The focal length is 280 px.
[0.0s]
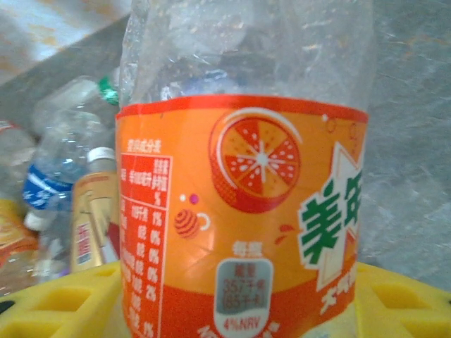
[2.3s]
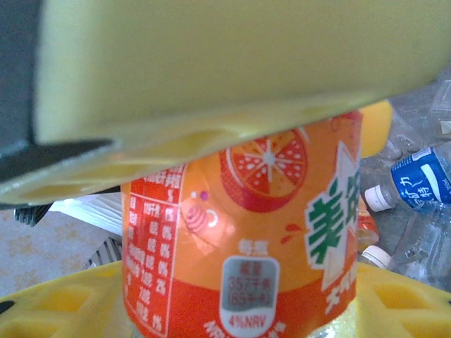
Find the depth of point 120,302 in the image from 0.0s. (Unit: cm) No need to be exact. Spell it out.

seven centimetres

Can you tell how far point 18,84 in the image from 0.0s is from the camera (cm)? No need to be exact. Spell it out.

fifty-eight centimetres

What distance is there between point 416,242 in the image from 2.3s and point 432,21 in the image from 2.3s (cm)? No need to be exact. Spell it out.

thirty-five centimetres

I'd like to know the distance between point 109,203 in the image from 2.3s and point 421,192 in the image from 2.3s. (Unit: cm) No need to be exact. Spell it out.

forty-two centimetres

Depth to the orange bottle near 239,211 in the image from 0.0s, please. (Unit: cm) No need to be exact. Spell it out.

five centimetres

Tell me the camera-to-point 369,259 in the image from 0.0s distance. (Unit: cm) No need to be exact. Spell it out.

twenty-one centimetres

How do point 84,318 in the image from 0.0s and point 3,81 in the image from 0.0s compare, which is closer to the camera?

point 84,318 in the image from 0.0s

